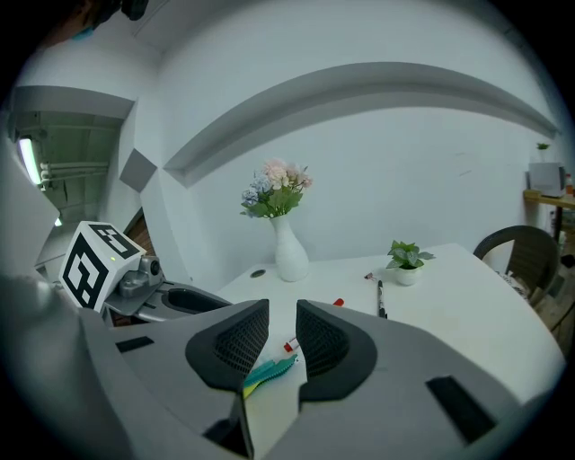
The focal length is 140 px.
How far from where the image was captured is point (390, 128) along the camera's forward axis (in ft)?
1.376

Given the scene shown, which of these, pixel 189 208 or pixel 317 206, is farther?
pixel 189 208

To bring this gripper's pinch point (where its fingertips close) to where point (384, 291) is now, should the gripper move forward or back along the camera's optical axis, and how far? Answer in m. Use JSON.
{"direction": "forward", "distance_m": 0.131}

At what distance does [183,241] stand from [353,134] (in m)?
1.039

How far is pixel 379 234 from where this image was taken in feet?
1.794

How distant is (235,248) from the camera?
2.507 ft

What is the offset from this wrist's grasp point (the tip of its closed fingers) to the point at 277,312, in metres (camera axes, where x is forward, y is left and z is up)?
(0.182, 0.010, -0.127)

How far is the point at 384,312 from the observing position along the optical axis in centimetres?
18.3

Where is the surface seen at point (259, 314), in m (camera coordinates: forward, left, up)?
(0.089, 0.018, -0.058)

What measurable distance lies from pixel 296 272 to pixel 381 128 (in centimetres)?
69.8

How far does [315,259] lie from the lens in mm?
656

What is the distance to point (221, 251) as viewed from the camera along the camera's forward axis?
0.802 metres

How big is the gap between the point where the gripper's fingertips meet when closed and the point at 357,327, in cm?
6.5

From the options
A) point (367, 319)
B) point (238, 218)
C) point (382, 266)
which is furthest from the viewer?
point (238, 218)

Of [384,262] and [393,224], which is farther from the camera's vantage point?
[393,224]

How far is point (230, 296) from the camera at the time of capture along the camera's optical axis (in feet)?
1.325

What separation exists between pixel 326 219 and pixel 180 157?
2.874 ft

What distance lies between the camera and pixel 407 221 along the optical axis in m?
0.497

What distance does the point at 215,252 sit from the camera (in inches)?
32.31

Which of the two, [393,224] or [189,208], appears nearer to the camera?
[393,224]

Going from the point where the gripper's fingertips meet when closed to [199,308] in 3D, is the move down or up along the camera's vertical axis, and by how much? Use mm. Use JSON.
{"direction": "down", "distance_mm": 43}

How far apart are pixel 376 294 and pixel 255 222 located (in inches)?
23.48

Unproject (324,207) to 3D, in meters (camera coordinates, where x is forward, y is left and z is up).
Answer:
(0.586, -0.179, 0.121)

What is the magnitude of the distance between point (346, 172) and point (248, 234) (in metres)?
0.567

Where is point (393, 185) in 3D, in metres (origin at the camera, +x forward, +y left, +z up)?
(0.481, -0.477, 0.213)

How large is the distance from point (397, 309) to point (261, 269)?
482mm

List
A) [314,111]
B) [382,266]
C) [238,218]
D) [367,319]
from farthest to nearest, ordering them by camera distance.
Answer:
[238,218] > [314,111] > [382,266] > [367,319]
